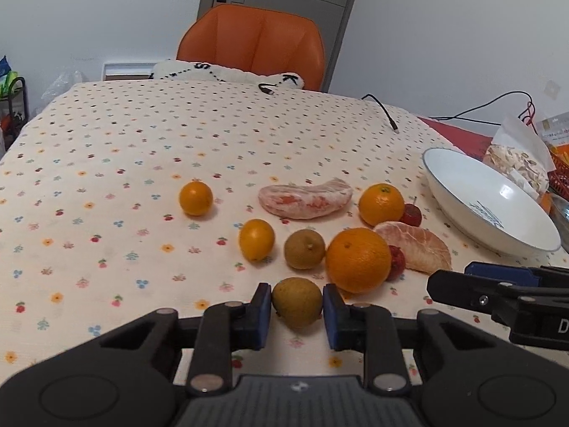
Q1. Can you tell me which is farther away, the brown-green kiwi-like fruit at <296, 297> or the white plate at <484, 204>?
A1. The white plate.

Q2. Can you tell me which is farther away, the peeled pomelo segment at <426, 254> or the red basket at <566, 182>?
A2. The red basket.

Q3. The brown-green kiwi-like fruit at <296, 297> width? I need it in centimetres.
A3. 2.4 centimetres.

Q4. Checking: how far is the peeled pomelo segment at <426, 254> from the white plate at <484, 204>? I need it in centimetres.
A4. 20.4 centimetres.

